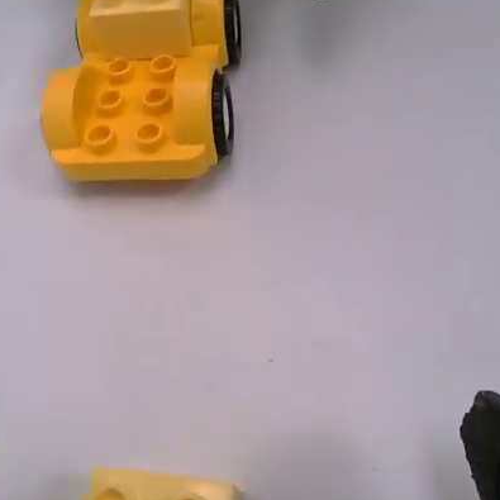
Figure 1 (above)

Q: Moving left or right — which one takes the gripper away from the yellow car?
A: Right.
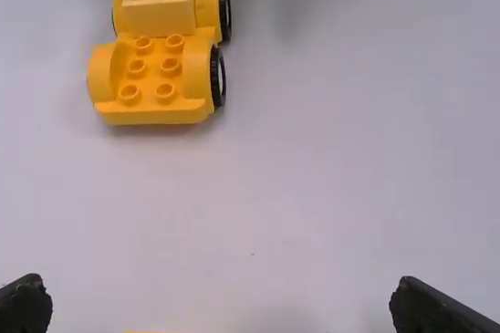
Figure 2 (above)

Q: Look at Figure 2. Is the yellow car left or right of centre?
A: Left.
